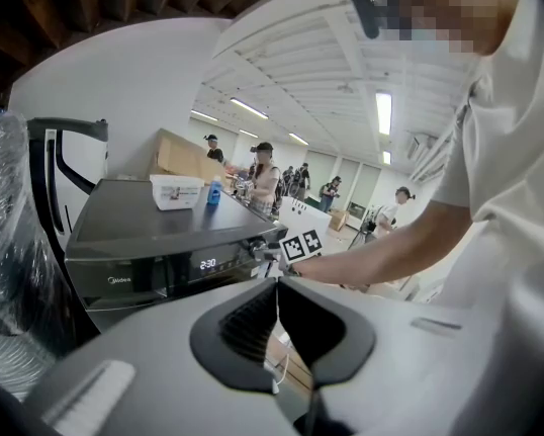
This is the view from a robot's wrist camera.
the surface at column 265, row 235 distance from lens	1.7 ft.
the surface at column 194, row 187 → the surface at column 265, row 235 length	0.9 ft.
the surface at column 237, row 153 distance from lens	16.6 ft.
